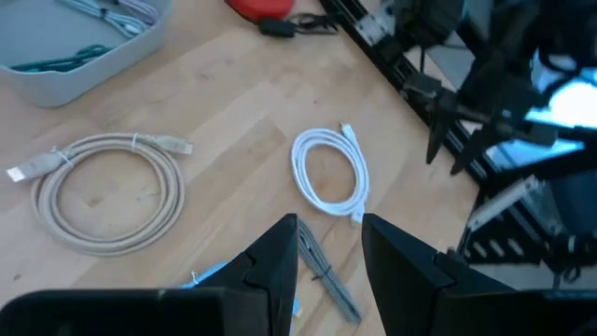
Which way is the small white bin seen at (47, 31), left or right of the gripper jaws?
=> left
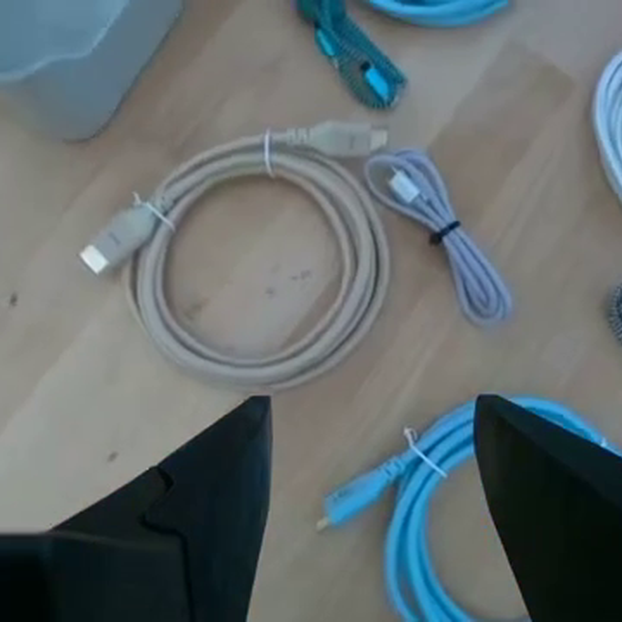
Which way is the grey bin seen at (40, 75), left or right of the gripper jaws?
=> left
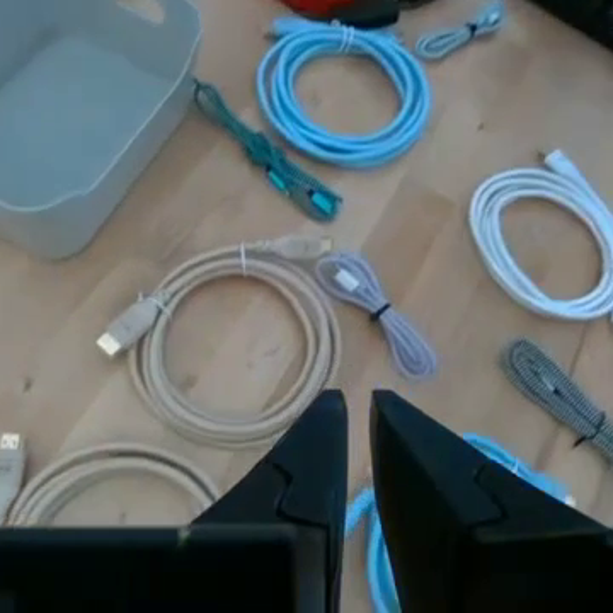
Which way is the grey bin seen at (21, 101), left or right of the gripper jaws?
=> left
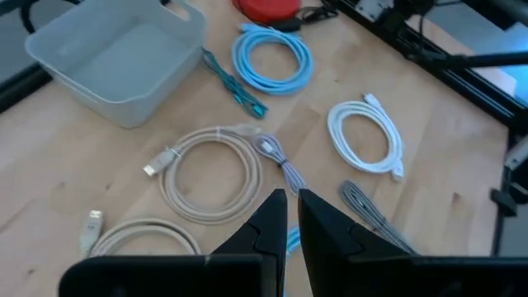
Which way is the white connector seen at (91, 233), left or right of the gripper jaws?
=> left
